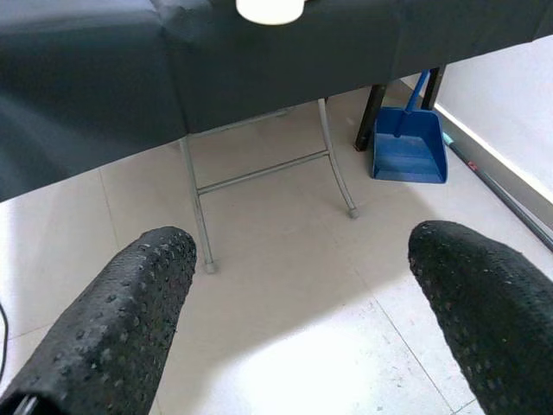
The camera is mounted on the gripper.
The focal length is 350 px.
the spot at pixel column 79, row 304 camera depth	0.063 meters.
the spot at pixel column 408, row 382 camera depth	0.782 meters.
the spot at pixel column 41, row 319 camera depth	0.803 meters.
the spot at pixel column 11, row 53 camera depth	0.246 meters.
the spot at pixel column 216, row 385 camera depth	0.750 meters.
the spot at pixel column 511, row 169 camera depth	1.096 meters.
